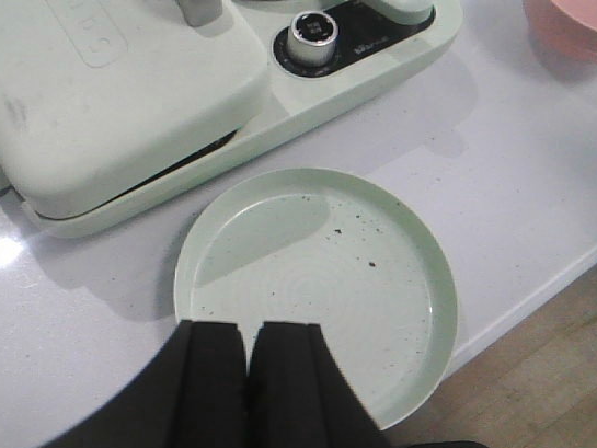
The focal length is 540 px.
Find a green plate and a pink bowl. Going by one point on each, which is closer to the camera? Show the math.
Green plate: pixel (305, 245), depth: about 38.0 cm
Pink bowl: pixel (567, 24), depth: about 44.7 cm
Comparison: 38.0 < 44.7
Closer to the camera: green plate
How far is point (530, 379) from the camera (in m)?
1.127
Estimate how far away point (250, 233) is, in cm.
38.1
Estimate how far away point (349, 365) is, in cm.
34.7
